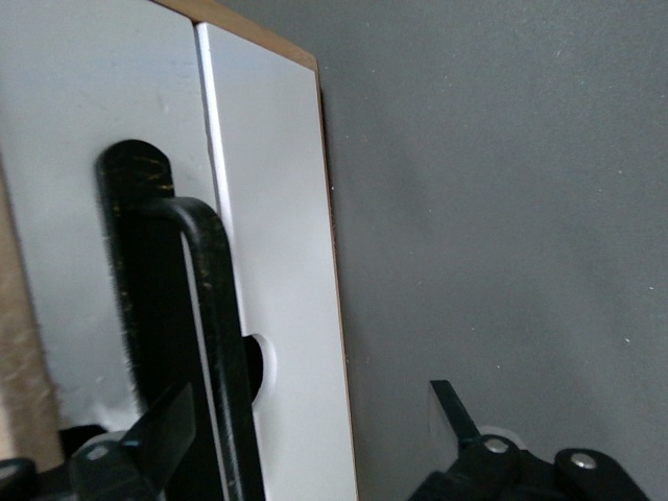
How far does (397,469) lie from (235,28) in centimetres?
30.8

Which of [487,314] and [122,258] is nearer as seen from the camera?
[122,258]

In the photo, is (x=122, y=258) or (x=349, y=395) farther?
(x=349, y=395)

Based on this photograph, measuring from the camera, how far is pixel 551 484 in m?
0.098

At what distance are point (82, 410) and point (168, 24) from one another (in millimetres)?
140

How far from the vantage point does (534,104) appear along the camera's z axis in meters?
0.224

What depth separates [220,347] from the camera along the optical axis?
13.7 cm

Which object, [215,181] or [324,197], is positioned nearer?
[215,181]

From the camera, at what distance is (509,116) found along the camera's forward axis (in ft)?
0.755

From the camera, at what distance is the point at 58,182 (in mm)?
118

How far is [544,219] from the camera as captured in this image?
233 millimetres

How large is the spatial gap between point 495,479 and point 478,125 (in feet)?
0.656

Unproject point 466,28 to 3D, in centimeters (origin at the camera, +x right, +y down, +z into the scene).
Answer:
(7.4, -13.0, 23.1)

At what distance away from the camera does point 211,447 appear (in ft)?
0.530

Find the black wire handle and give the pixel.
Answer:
(215, 313)

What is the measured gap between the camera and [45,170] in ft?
0.375

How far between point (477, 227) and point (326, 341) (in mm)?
121

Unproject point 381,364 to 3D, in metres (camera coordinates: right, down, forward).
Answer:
(0.032, 0.080, 0.294)
